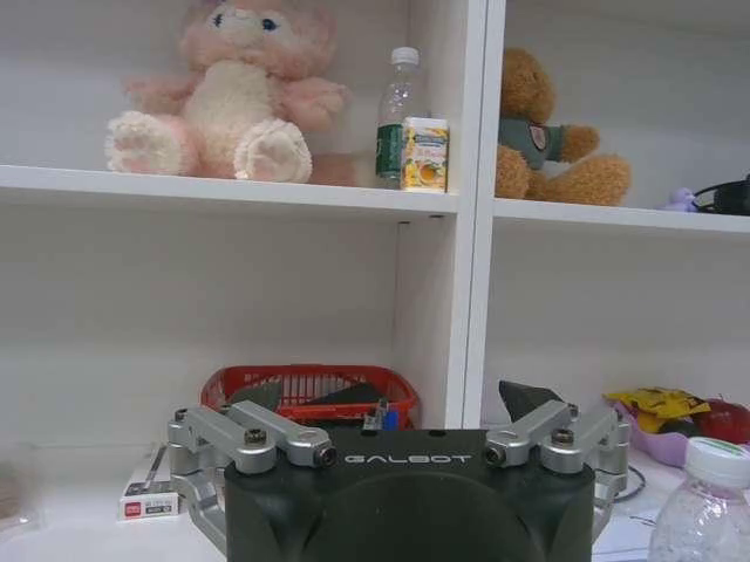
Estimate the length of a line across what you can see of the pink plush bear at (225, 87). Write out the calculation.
True size ≈ 24.1 cm
Opposite edges: (132, 81), (346, 95)
Size in pixels = sqrt((346 - 132)^2 + (95 - 81)^2) = 214 px
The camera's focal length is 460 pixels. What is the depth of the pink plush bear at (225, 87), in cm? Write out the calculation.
Distance = focal length * true size / size in pixels = 460 * 24.1 / 214 = 51.8 cm
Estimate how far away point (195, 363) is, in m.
0.65
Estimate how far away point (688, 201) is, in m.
0.59
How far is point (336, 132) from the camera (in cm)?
64.8
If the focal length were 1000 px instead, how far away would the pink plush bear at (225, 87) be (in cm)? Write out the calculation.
Distance = focal length * true size / size in pixels = 1000 * 24.1 / 214 = 112.6 cm
